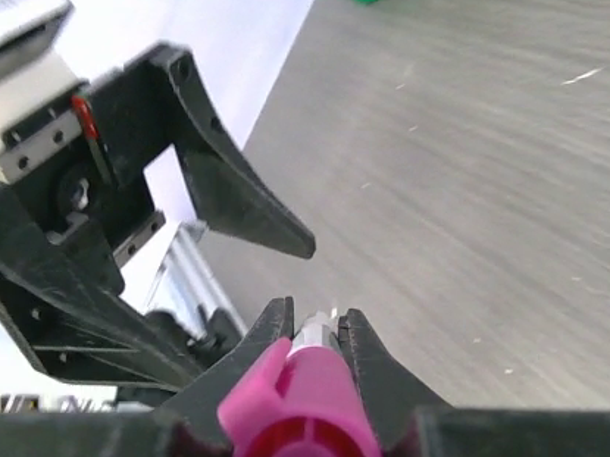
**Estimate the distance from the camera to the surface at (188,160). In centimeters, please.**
30.1

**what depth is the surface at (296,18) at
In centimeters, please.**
76.1

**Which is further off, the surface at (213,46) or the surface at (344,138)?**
surface at (213,46)

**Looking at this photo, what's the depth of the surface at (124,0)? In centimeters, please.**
70.1

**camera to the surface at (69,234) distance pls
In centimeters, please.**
25.0

